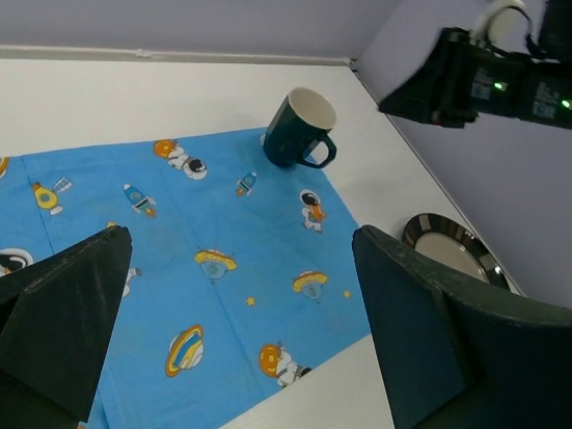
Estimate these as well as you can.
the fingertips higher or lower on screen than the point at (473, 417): higher
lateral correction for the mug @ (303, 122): right
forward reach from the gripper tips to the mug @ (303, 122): 345 mm
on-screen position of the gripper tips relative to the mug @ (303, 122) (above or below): below
